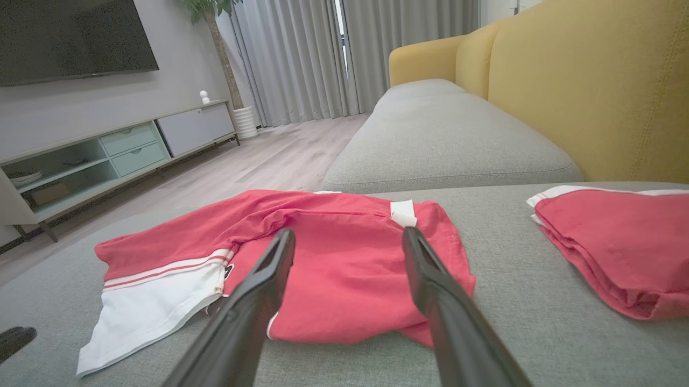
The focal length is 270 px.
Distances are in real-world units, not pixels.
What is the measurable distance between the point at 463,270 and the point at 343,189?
1.297 feet

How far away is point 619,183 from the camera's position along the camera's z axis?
347mm

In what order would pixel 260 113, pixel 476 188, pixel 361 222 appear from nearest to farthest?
pixel 361 222 → pixel 476 188 → pixel 260 113

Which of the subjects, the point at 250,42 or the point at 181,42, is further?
the point at 250,42

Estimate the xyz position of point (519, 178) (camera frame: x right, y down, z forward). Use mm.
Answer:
(329, -69, 494)

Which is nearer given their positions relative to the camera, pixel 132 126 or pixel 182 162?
pixel 132 126

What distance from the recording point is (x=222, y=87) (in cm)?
322.1

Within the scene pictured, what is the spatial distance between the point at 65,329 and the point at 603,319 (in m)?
0.47

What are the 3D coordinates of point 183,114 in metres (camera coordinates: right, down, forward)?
(-1.397, -0.870, 2.270)

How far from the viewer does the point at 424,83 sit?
2.01 m

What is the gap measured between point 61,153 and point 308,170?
5.115 ft

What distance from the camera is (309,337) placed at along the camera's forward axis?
175mm

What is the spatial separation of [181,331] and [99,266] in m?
0.24

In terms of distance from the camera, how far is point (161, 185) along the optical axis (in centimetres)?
209.5

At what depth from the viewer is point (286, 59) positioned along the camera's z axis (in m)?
3.46

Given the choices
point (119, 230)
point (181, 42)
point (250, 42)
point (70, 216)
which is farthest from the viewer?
point (250, 42)

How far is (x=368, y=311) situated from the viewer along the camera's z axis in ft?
0.58

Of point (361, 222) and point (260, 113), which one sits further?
point (260, 113)

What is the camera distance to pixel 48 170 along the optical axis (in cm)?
152.6

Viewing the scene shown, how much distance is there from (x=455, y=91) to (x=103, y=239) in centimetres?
161.6

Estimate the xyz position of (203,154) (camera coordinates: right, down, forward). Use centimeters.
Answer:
(-153.3, -65.5, 286.1)

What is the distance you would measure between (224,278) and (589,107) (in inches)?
27.65

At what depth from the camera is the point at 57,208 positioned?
58.40 inches
